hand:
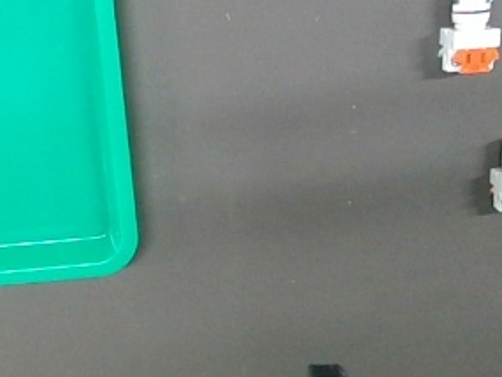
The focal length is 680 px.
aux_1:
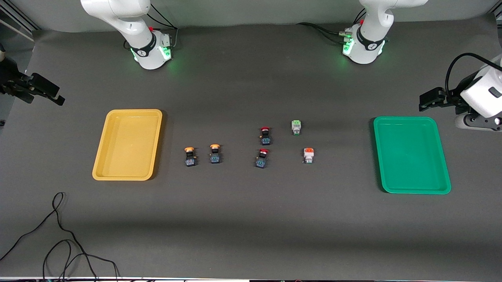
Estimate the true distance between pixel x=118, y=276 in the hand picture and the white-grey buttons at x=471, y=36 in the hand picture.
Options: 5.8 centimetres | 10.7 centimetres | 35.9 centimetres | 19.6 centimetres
35.9 centimetres

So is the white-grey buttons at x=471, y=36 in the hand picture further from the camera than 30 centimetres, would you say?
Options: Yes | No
Yes

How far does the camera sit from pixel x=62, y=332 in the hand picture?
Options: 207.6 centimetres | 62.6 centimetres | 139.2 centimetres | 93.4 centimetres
62.6 centimetres

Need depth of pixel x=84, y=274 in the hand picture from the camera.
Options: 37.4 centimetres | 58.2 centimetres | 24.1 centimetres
58.2 centimetres

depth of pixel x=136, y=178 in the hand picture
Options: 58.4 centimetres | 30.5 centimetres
58.4 centimetres

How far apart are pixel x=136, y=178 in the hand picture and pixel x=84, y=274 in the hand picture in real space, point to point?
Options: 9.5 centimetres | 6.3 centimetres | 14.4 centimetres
9.5 centimetres

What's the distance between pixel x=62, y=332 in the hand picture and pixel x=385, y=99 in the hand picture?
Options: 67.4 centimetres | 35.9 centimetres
35.9 centimetres

